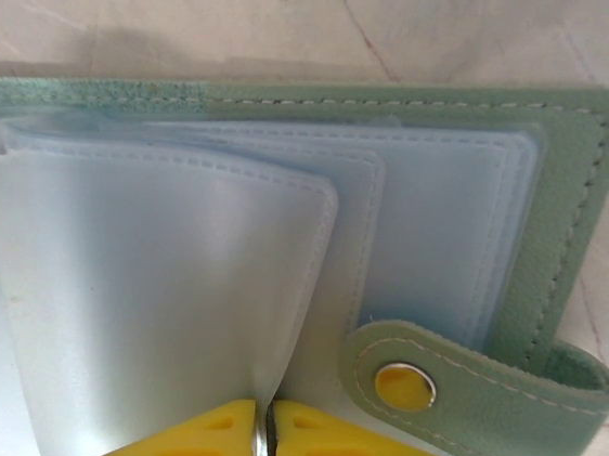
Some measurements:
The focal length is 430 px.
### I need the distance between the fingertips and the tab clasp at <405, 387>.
approx. 3.6 centimetres

